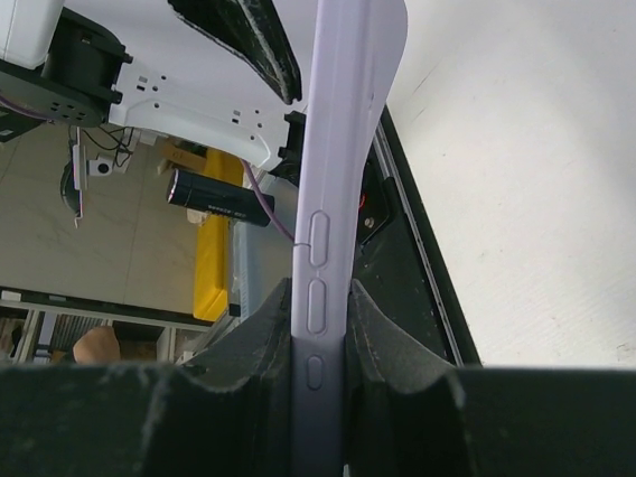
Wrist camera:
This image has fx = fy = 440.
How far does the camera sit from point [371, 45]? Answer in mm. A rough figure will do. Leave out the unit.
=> 100
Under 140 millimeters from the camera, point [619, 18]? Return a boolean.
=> False
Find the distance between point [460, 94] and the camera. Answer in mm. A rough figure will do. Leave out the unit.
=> 486
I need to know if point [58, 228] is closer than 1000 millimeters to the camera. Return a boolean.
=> False
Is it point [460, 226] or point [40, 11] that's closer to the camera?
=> point [40, 11]
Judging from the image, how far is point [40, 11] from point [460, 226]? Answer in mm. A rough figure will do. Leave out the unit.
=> 406
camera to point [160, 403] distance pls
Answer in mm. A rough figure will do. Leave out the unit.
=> 32
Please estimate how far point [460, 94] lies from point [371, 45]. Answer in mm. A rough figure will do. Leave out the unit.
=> 430
